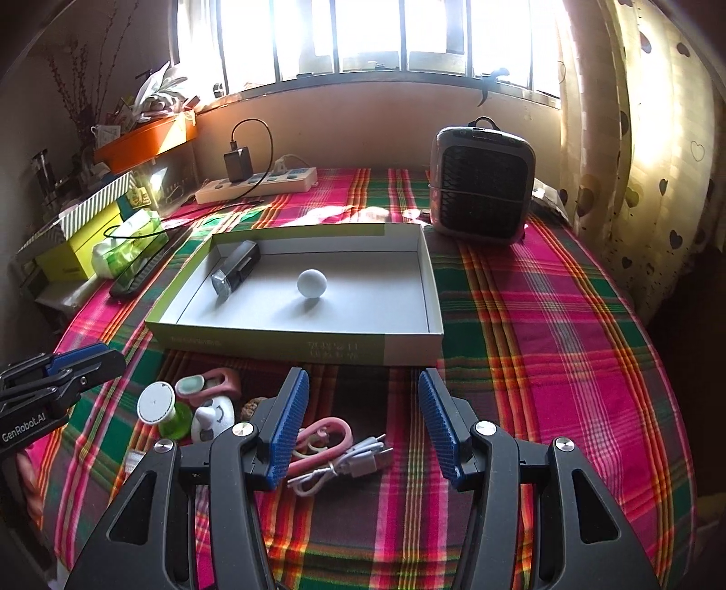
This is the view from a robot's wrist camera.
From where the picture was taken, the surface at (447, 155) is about 25.0 cm away.
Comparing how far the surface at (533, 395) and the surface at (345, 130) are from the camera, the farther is the surface at (345, 130).
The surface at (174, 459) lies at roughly 5.8 cm from the camera.
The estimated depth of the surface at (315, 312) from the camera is 23.7 cm.
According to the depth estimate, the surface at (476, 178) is 25.2 cm from the camera.
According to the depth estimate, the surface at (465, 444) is 7.0 cm from the camera.
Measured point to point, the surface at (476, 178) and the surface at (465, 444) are 26.6 cm apart.
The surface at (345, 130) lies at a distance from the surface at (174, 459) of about 62.0 cm.
